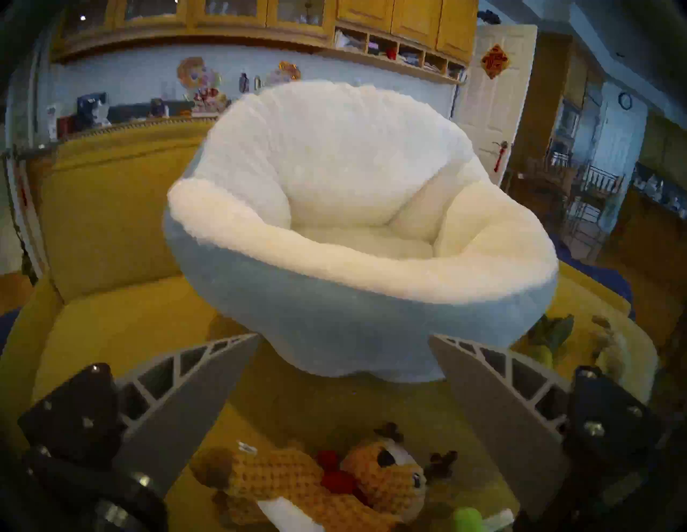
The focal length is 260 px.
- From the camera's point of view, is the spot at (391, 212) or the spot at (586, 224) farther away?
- The spot at (586, 224).
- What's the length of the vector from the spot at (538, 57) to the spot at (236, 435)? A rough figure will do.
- About 14 feet.
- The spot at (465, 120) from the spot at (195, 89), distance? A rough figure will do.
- About 8 feet.
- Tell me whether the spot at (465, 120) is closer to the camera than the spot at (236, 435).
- No.
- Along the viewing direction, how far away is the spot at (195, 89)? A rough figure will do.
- About 5 feet.
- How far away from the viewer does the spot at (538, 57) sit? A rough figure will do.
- About 8 feet.
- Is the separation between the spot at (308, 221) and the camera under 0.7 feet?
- No.
